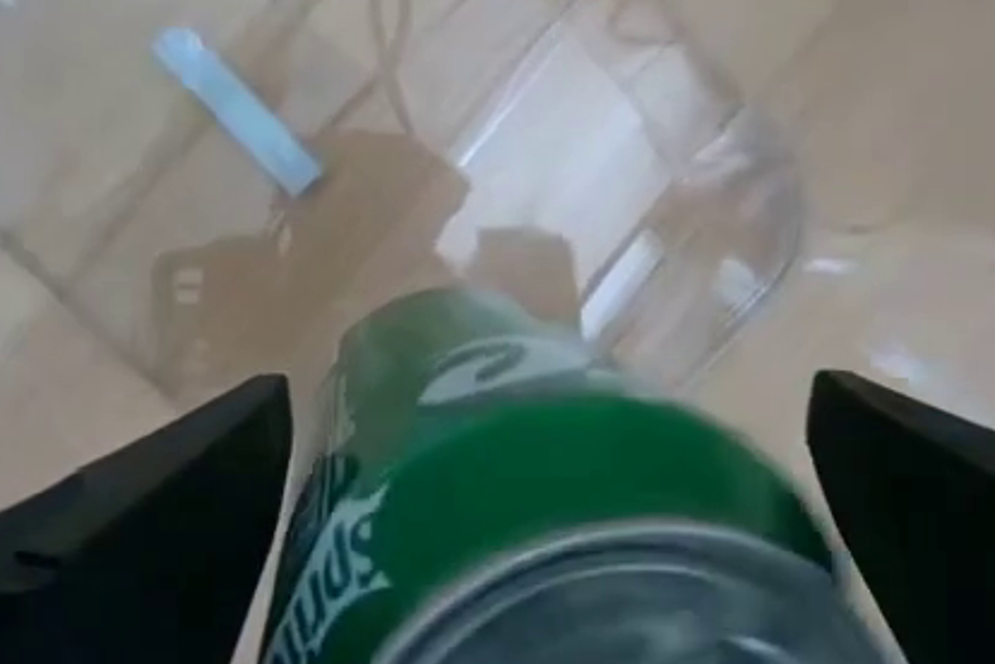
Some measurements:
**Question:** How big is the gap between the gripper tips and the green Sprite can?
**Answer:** 2 in

